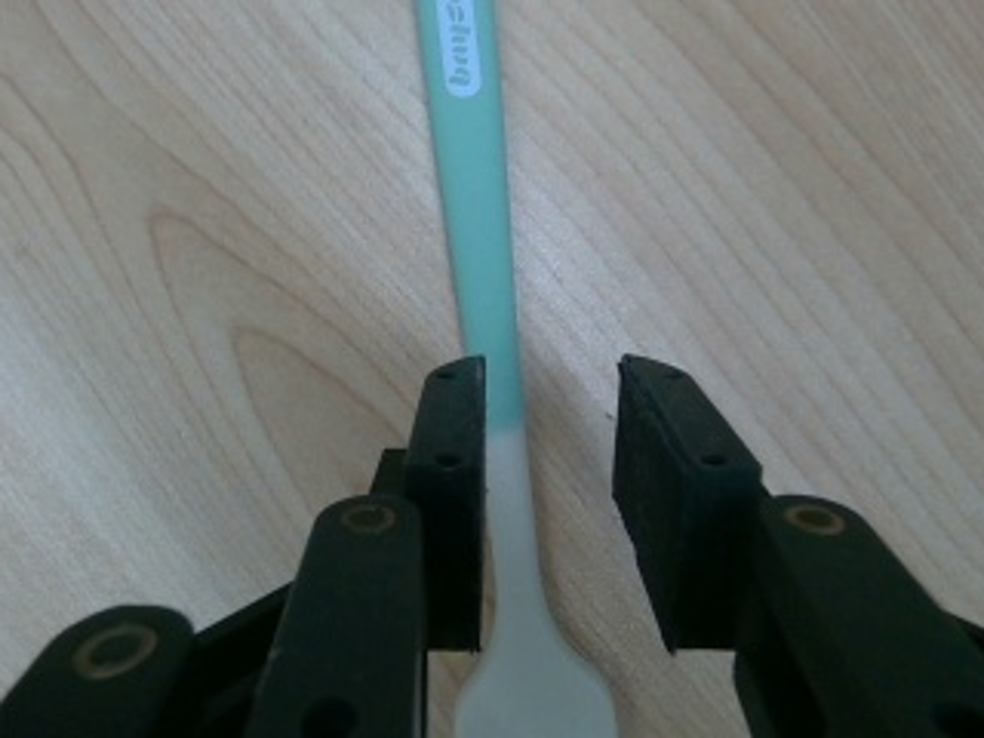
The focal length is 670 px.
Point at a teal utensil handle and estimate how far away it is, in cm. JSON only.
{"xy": [472, 161], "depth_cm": 12.8}
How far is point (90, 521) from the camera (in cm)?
13.0
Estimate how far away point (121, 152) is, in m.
0.13
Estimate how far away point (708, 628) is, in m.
0.08
